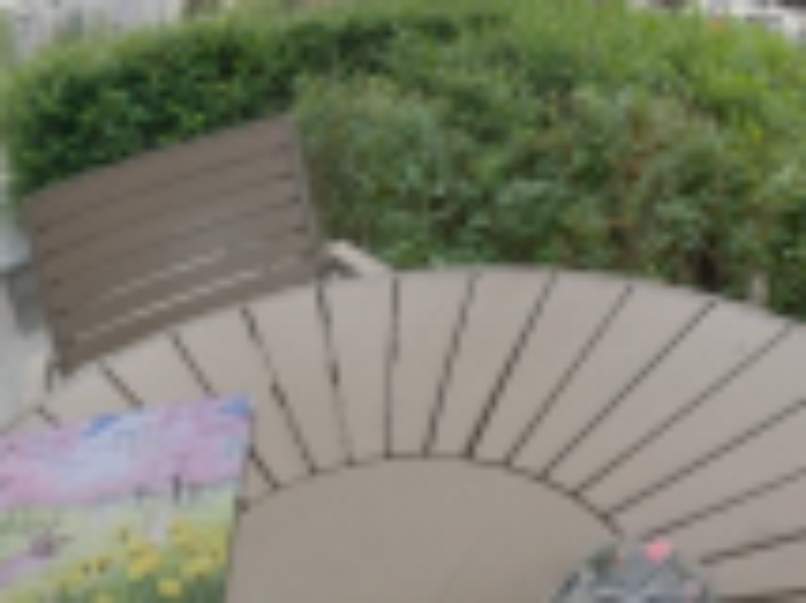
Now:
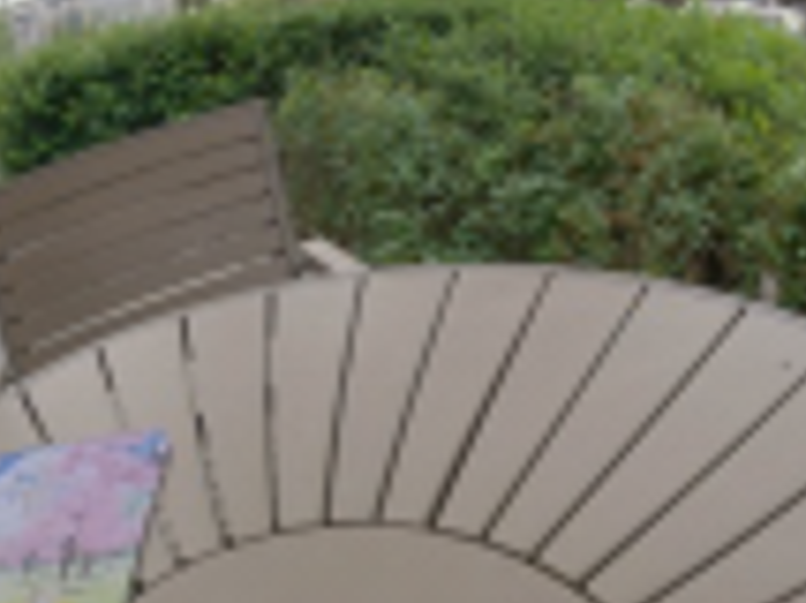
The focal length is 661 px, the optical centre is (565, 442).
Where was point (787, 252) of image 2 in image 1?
[773, 253]
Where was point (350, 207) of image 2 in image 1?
[359, 209]
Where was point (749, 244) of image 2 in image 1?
[740, 246]
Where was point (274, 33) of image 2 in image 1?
[283, 40]
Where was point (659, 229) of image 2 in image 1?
[654, 233]
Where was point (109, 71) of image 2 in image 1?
[123, 76]
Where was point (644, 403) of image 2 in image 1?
[626, 374]
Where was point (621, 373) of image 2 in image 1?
[610, 352]
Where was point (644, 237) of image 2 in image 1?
[641, 240]
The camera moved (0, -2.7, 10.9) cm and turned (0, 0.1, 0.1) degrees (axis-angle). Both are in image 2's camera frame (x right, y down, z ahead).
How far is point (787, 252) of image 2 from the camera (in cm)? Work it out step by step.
In image 1: (773, 253)
Lens distortion: too large to triangulate
Depth by eye: about 161.6 cm
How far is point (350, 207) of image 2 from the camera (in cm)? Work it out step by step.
In image 1: (359, 209)
Lens distortion: too large to triangulate
Depth by eye: about 233.1 cm
